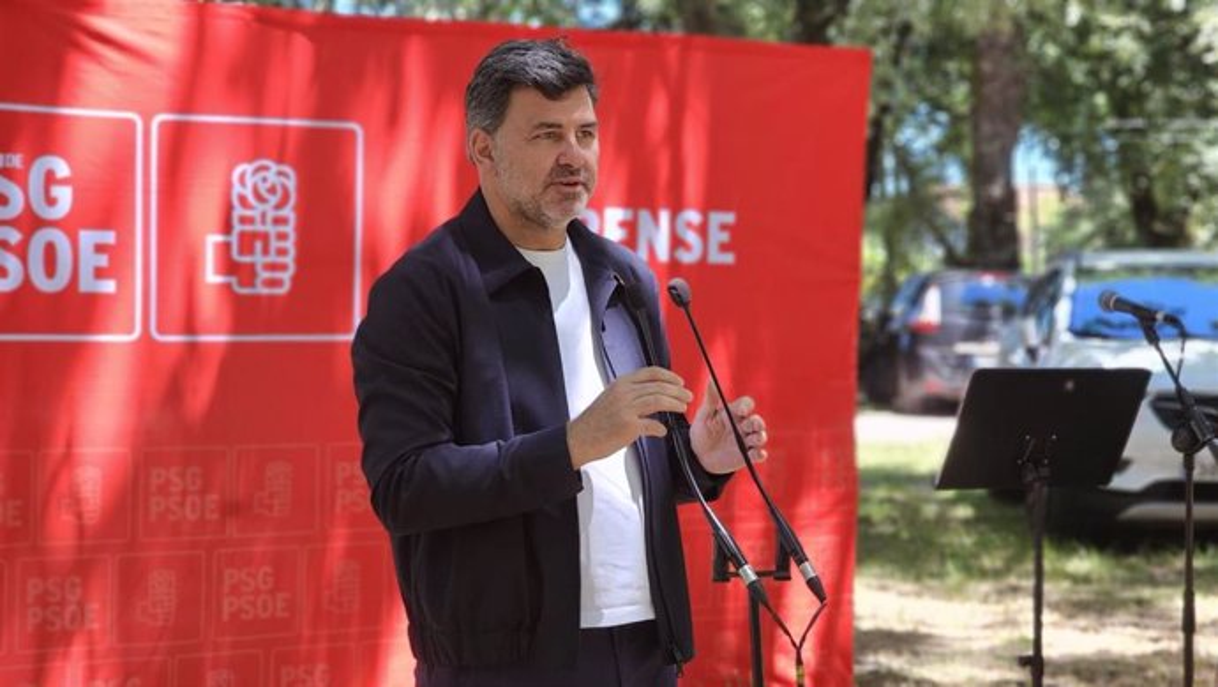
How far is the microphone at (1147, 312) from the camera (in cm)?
536.7
